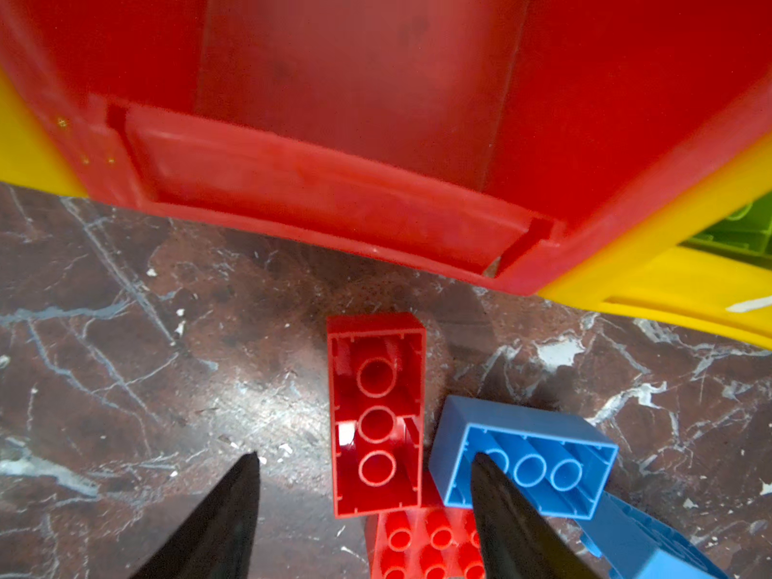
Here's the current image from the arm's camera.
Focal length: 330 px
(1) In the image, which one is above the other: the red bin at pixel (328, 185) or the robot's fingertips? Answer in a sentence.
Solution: The red bin at pixel (328, 185) appears above the robot's fingertips in the image.
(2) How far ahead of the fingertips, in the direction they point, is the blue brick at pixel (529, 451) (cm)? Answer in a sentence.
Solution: The forward distance from the fingertips along the approach axis to the blue brick at pixel (529, 451) is 2.1 cm.
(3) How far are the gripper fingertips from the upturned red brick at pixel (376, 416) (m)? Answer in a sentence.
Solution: Measured from the fingertips, the upturned red brick at pixel (376, 416) is 0.023 m away.
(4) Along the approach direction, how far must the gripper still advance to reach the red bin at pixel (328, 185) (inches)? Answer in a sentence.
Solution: In the gripper's forward direction, the gap from the tips to the red bin at pixel (328, 185) measures 0.5 in.
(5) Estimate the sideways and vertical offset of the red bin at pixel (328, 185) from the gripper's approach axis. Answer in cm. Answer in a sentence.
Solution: The in-plane displacement from the gripper axis to the red bin at pixel (328, 185) amounts to 0.7 cm to the left and 7.4 cm up.
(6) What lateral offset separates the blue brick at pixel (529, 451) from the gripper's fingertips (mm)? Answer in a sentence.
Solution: Lining my fingers up with the blue brick at pixel (529, 451) takes a sideways move of 63 mm to the right.
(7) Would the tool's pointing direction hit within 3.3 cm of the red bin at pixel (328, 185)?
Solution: No.
